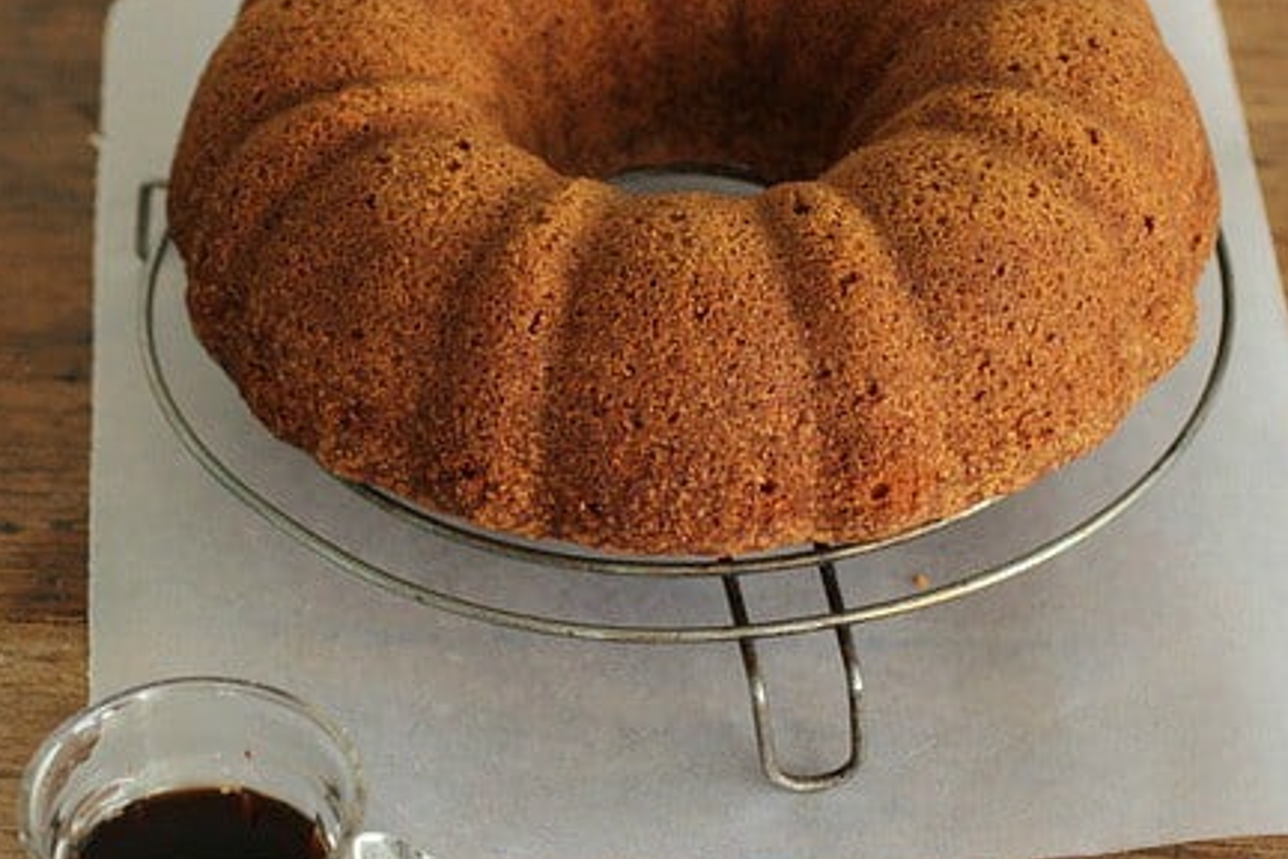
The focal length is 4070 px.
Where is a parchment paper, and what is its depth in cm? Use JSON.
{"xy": [663, 729], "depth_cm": 89.0}
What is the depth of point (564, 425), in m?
0.85
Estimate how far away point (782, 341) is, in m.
0.85
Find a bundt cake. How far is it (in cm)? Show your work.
Pixel: (696, 311)
Edge pixels: (177, 186), (1214, 186)
Apparent size = 1214 - 177 = 1037 px
True size ≈ 22.4 cm
Distance = focal length * true size / apparent size = 4070 * 22.4 / 1037 = 87.9 cm
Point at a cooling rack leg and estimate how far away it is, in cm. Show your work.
Pixel: (764, 714)
Edge pixels: (818, 568), (818, 791)
Apparent size = 791 - 568 = 223 px
True size ≈ 4.8 cm
Distance = focal length * true size / apparent size = 4070 * 4.8 / 223 = 87.6 cm
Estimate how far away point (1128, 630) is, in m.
0.91
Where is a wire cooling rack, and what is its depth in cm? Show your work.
Pixel: (672, 568)
Edge pixels: (189, 451), (1110, 523)
Apparent size = sqrt((1110 - 189)^2 + (523 - 451)^2) = 924 px
True size ≈ 20.0 cm
Distance = focal length * true size / apparent size = 4070 * 20.0 / 924 = 88.1 cm
